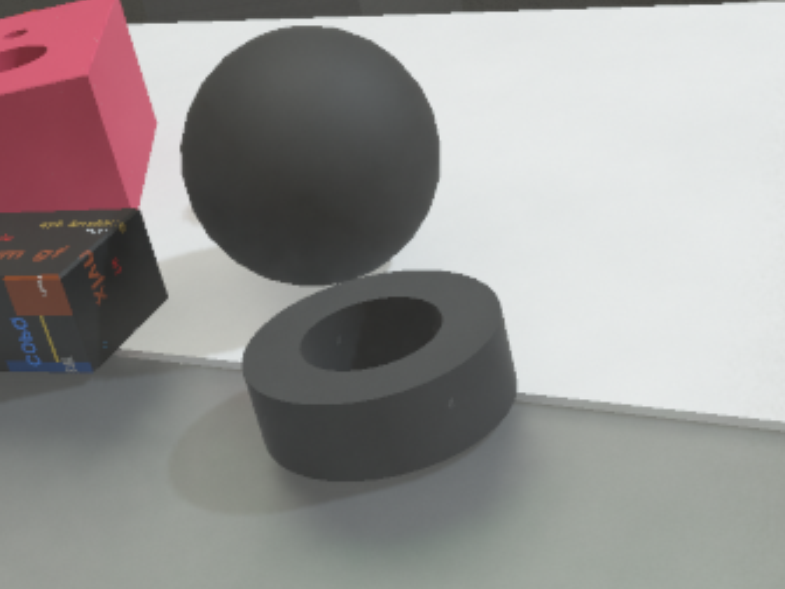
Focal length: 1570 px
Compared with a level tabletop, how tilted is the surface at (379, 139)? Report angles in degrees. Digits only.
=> 74
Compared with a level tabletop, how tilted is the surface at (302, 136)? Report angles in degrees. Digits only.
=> 62
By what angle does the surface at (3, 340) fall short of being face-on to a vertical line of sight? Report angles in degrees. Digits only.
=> 90
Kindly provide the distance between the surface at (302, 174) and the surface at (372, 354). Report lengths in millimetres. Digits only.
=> 47
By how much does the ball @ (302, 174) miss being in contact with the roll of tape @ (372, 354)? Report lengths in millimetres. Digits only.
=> 17
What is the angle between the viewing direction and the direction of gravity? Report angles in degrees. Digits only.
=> 64
